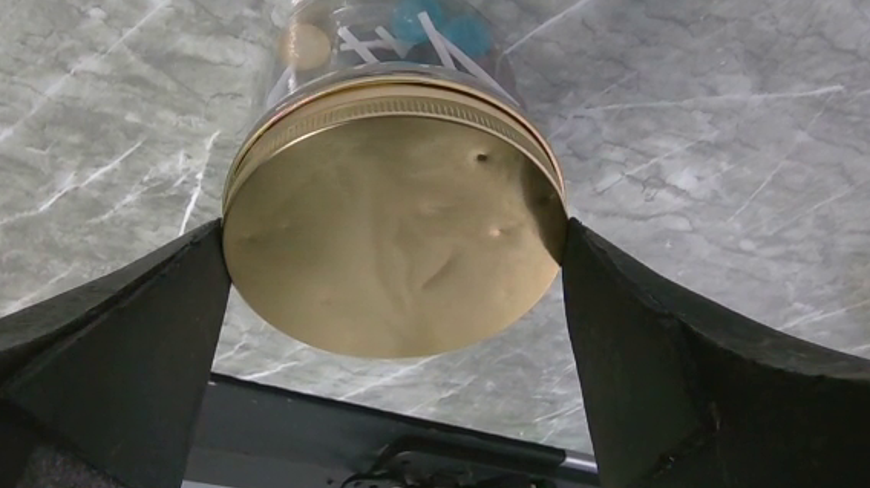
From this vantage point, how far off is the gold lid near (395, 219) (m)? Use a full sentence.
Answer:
The gold lid near (395, 219) lies at roughly 0.136m from the camera.
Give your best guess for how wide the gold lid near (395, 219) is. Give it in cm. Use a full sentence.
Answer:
The width across the gold lid near (395, 219) works out to 7.7cm.
